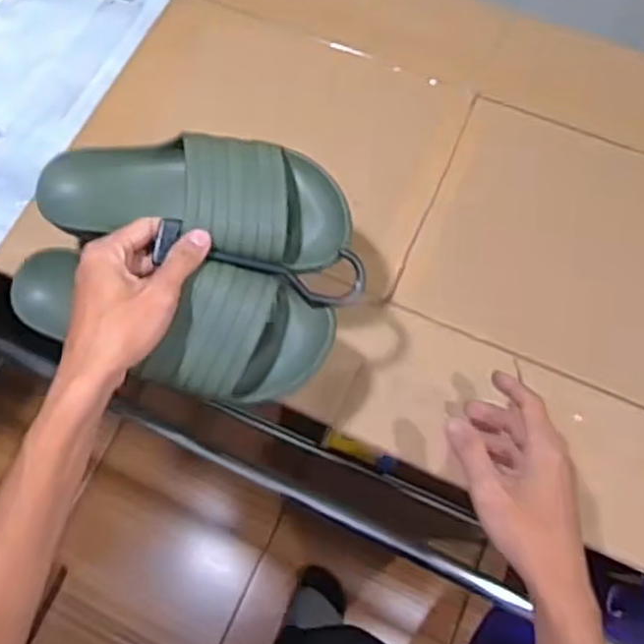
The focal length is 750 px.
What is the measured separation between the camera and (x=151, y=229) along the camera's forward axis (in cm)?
54.4

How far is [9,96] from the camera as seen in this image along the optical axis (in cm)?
77.4

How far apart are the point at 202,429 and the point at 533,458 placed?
0.96m

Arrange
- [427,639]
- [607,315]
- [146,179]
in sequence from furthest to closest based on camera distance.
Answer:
[427,639], [607,315], [146,179]

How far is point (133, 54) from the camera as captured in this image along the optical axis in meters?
0.80

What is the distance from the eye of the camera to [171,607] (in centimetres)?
157.9

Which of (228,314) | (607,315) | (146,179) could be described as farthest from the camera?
(607,315)

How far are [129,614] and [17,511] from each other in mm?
1224

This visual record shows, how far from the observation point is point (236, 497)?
162.8cm

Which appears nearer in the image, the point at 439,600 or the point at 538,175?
the point at 538,175

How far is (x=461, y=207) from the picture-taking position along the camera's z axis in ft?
2.96

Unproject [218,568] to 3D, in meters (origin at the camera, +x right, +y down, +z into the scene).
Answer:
(-0.219, 0.515, 1.603)

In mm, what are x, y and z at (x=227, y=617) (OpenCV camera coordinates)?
(-196, 603, 1572)

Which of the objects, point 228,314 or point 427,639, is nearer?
point 228,314

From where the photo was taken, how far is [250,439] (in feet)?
4.77

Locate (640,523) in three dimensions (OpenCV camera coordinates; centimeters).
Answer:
(26.9, 16.9, 67.2)

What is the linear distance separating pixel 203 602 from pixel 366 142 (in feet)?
3.77

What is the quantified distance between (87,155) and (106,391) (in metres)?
0.23

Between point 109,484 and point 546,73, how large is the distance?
121.4cm

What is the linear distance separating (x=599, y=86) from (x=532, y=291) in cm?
24.2

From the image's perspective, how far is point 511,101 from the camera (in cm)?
77.8

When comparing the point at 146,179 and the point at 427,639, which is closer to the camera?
the point at 146,179

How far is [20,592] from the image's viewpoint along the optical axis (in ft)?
1.53
